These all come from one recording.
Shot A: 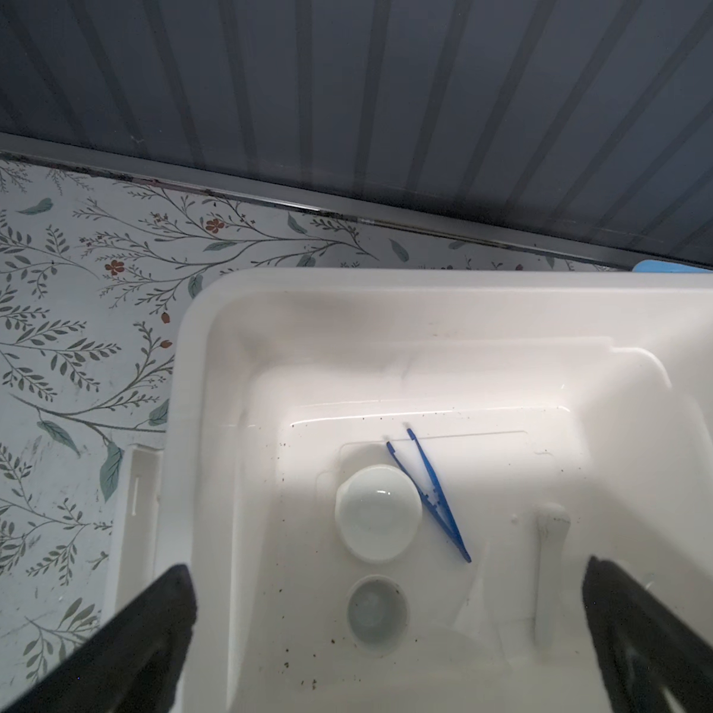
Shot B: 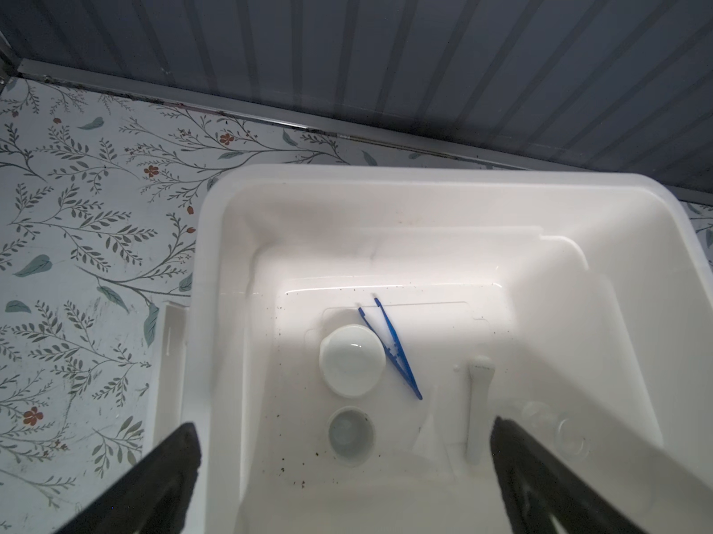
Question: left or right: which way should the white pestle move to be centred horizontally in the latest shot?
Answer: left

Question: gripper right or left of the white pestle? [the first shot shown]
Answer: left

